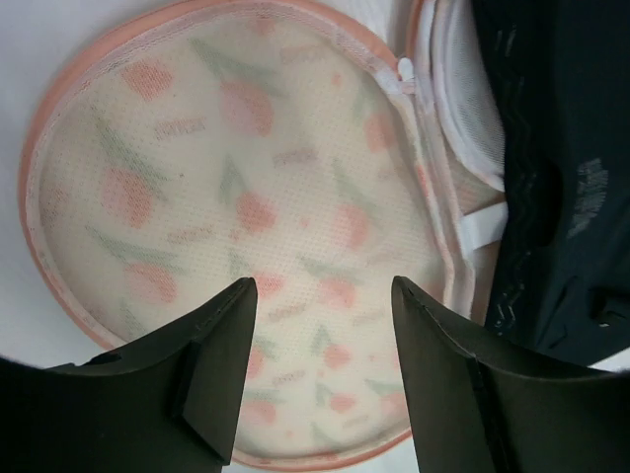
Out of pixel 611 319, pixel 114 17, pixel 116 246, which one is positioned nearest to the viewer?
pixel 114 17

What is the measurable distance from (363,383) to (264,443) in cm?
8.2

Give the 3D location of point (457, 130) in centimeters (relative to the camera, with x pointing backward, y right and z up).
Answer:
(-19.3, 7.2, 5.3)

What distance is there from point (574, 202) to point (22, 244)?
0.26 meters

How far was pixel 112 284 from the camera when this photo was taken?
193 millimetres

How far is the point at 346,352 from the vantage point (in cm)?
25.6

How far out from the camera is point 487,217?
0.22 m

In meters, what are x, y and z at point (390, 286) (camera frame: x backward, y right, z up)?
(-0.243, 0.048, -0.032)

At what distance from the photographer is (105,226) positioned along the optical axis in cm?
18.1

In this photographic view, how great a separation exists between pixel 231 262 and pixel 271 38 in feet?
0.36

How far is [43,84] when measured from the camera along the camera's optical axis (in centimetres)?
15.2

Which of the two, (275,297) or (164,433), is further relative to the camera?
(275,297)

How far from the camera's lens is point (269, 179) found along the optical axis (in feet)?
0.64

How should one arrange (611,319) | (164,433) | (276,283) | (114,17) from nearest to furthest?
(164,433) → (114,17) → (276,283) → (611,319)

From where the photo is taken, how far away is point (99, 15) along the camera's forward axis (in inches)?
5.86

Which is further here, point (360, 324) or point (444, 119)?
point (360, 324)

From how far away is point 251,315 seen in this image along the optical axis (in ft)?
0.46

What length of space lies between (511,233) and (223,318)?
0.567 feet

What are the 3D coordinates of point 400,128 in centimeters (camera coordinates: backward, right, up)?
(-20.0, 4.4, 5.6)

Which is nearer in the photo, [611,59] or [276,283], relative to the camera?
[611,59]

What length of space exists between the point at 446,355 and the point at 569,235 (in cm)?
15.3

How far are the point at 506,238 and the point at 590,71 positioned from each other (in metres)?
0.09

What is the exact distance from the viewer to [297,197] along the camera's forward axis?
202 mm
